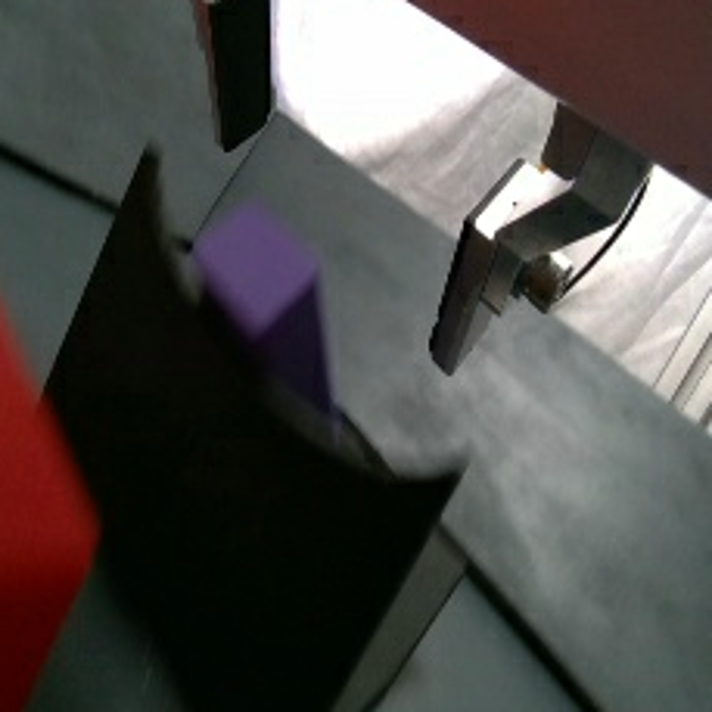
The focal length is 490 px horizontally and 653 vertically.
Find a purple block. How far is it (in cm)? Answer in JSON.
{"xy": [253, 265], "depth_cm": 12.3}
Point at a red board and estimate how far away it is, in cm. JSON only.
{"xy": [4, 527], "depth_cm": 5.4}
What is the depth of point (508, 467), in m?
0.33
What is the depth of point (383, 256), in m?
0.45
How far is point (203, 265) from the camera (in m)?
0.13
